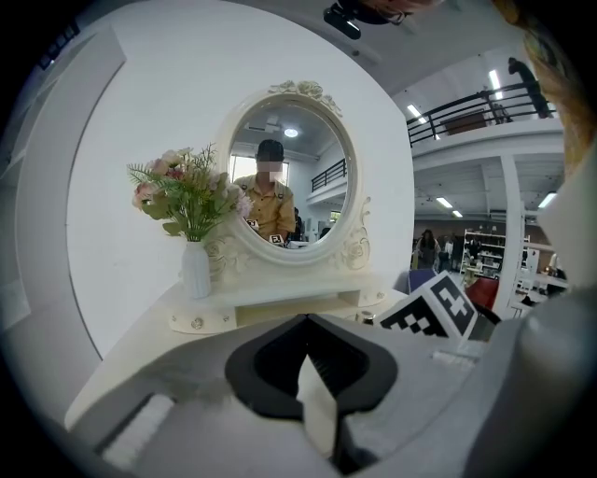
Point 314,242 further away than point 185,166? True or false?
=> true
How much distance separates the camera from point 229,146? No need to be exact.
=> around 33 cm
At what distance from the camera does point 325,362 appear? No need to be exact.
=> around 8 cm
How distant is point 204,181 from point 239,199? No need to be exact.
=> around 9 cm
